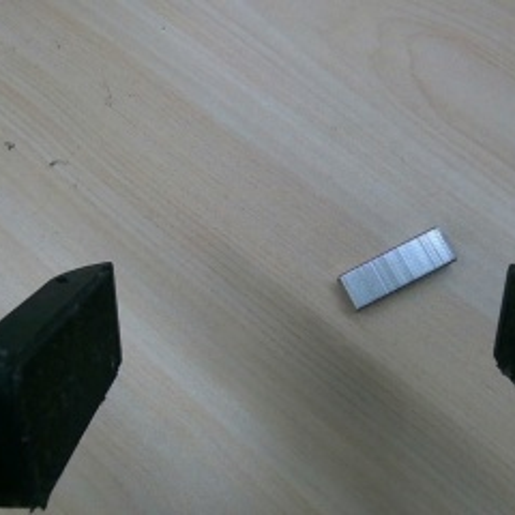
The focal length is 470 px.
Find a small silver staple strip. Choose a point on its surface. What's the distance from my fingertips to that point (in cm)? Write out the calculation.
Where the fingertips would meet: pixel (304, 284), depth: about 11.2 cm
Small silver staple strip: pixel (421, 254), depth: about 14.9 cm
Ahead = object depth - fingertip depth = 14.9 - 11.2 = 3.7 cm
Right of the fingertips: about 4.1 cm
Down from the fingertips: about -0.7 cm
Distance = sqrt(ahead^2 + right^2 + down^2) = sqrt(3.7^2 + 4.1^2 + (-0.7)^2) = 5.6 cm
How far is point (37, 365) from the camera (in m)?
0.065
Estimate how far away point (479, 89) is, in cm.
16.7
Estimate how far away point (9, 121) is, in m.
0.181
